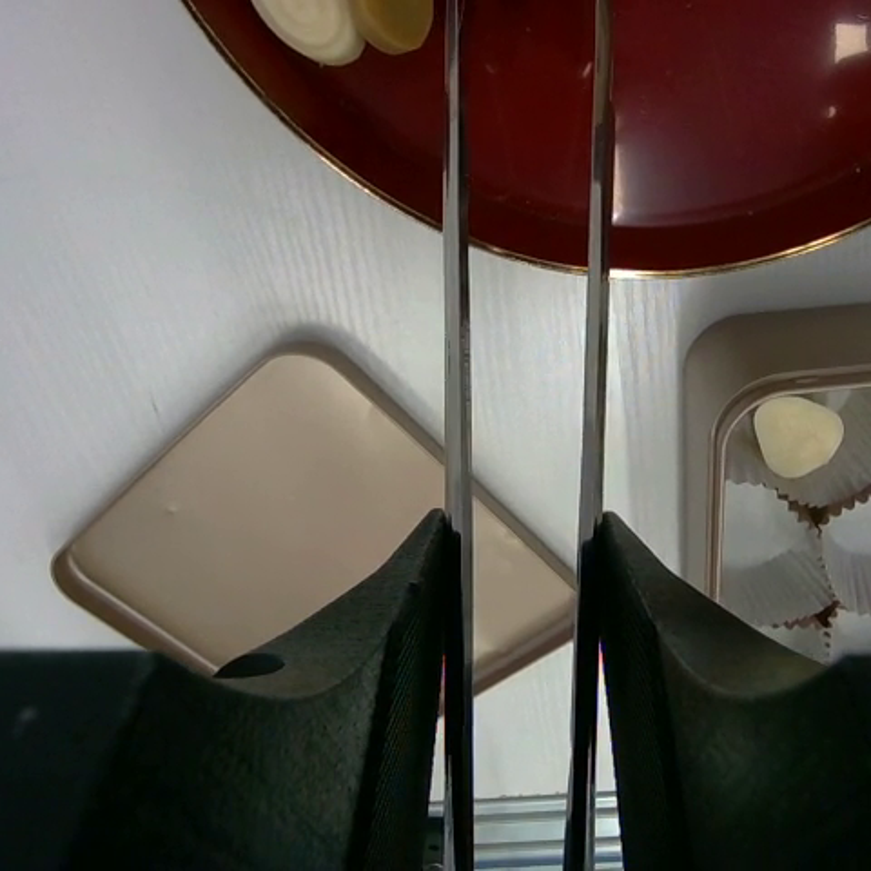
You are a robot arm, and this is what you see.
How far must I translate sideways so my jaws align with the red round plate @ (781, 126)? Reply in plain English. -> The off-center distance of the red round plate @ (781, 126) from the gripper centerline is 82mm to the right.
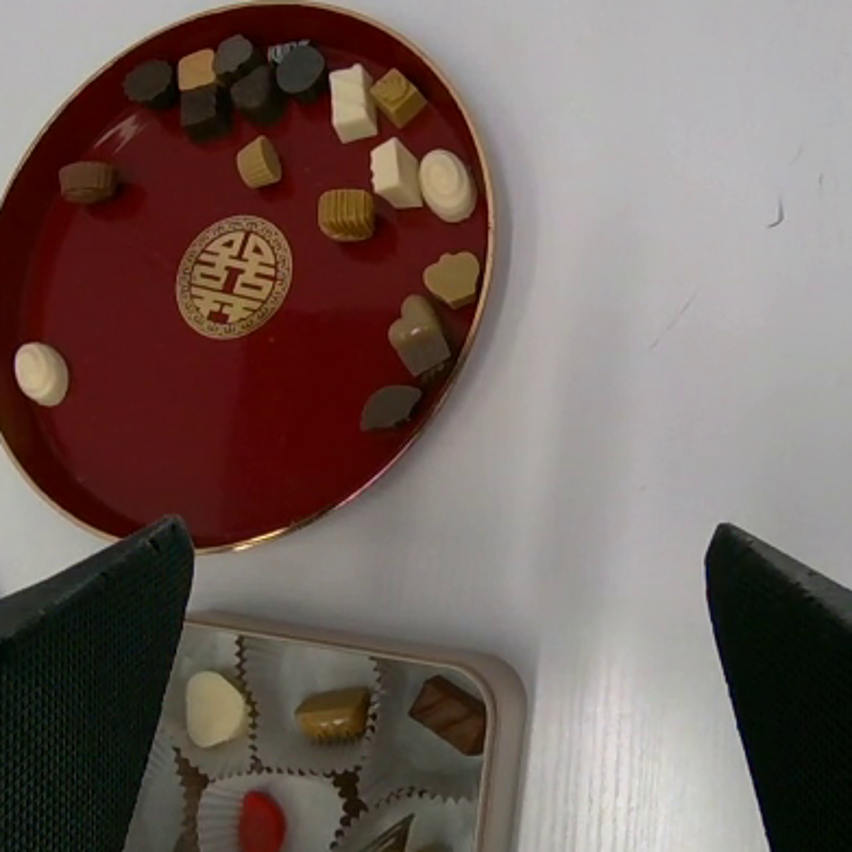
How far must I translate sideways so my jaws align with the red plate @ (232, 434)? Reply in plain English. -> The off-center distance of the red plate @ (232, 434) from the gripper centerline is 116mm to the left.
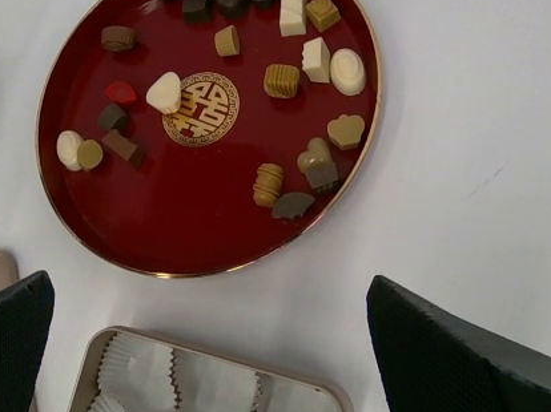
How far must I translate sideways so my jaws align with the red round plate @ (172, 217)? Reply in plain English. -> The off-center distance of the red round plate @ (172, 217) from the gripper centerline is 35mm to the left.
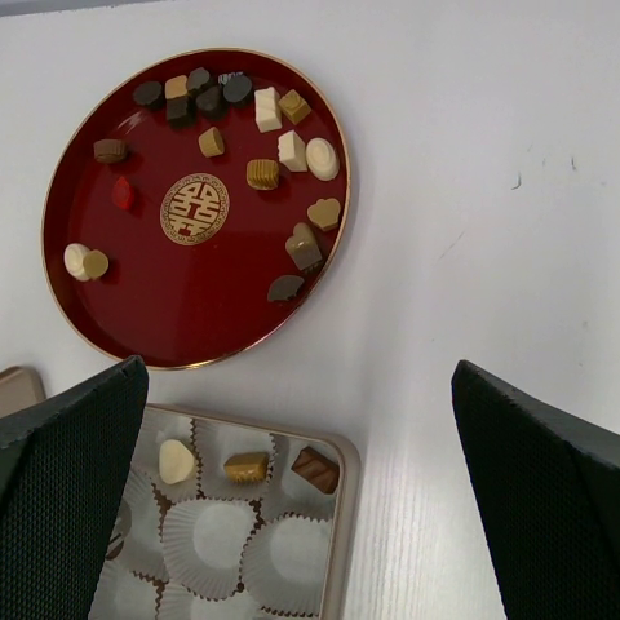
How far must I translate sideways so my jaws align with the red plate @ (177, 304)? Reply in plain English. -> The off-center distance of the red plate @ (177, 304) from the gripper centerline is 112mm to the left.
